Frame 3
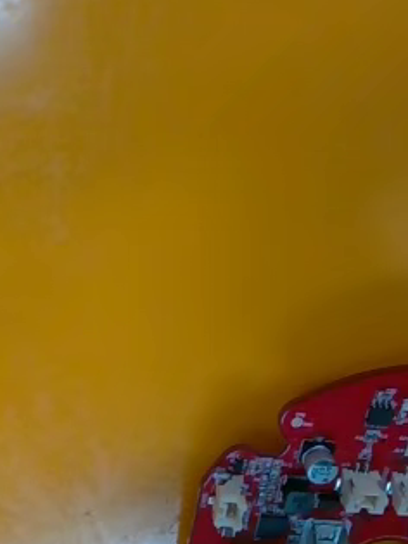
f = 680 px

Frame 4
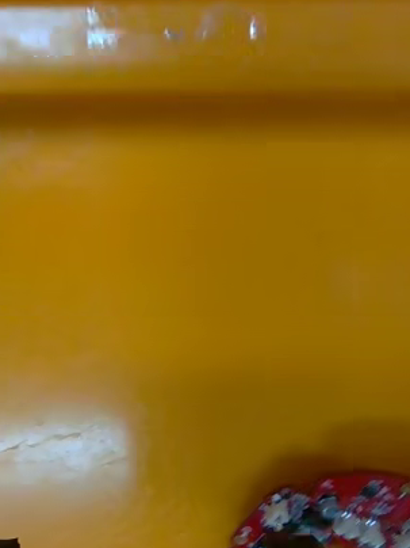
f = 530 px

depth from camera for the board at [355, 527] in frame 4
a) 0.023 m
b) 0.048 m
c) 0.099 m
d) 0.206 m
d
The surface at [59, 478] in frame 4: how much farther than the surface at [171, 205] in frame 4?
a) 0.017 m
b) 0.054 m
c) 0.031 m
c
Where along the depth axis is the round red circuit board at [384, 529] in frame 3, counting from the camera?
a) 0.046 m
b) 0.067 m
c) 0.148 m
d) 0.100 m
c
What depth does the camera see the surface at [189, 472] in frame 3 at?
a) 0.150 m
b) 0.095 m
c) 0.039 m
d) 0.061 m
a
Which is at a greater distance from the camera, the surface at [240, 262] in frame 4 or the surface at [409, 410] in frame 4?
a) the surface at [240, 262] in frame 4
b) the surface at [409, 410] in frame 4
b
